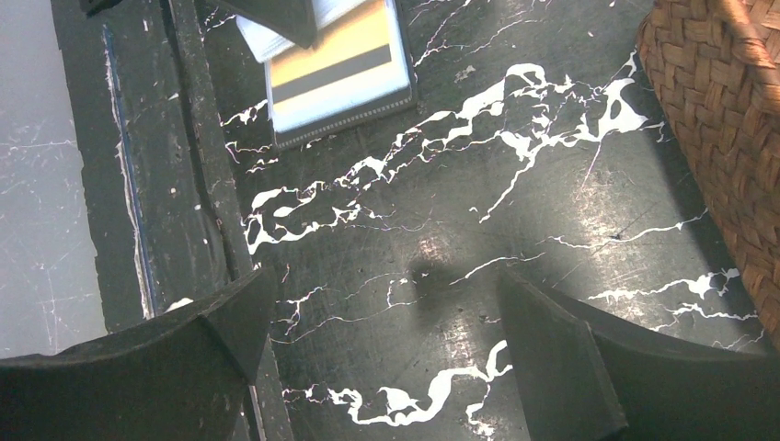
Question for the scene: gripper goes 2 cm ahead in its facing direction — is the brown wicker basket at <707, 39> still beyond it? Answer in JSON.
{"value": true}
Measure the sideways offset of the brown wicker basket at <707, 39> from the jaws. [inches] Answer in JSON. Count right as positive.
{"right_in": 4.4}
